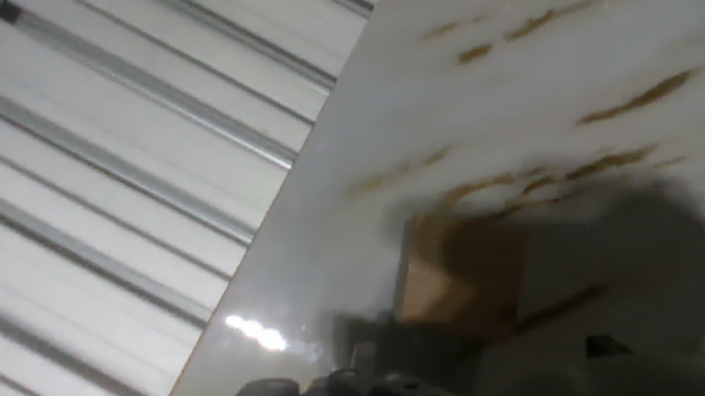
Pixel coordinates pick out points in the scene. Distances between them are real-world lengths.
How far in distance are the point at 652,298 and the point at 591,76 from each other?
0.122 meters

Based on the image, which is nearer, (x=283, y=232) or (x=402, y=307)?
(x=402, y=307)

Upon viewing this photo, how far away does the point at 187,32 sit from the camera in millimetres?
334

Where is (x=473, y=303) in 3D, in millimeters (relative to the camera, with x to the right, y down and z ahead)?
(53, 46, 268)

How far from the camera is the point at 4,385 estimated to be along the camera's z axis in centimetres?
30.5

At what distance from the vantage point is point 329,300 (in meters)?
0.313

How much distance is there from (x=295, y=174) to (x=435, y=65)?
9.5cm

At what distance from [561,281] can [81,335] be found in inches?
9.53

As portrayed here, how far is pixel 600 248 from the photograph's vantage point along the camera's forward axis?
0.320 meters

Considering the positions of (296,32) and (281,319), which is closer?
(281,319)

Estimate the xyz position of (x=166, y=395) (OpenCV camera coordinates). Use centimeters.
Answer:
(-9.1, 9.6, 30.6)

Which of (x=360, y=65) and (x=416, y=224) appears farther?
(x=360, y=65)

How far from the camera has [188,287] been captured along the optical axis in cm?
31.5

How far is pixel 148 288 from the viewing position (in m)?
0.314

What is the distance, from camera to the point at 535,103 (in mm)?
331

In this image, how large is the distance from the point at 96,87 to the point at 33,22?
0.156 ft

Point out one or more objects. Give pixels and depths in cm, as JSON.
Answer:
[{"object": "block", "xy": [461, 276], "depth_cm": 26.9}]

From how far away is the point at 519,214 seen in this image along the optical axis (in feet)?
1.056
